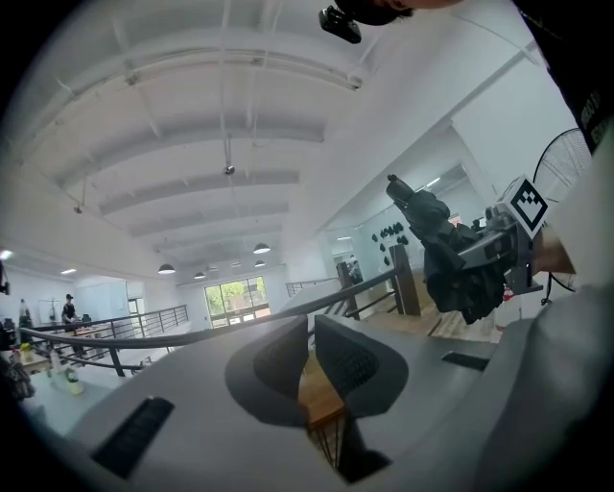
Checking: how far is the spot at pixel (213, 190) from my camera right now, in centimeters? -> Approximately 299.1 centimeters
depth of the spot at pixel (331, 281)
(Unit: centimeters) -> Approximately 283.7 centimeters
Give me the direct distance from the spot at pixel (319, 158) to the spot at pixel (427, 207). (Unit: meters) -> Approximately 2.852 meters
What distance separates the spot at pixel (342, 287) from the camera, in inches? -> Approximately 108.8 inches
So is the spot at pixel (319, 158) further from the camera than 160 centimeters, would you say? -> Yes
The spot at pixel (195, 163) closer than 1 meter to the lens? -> No
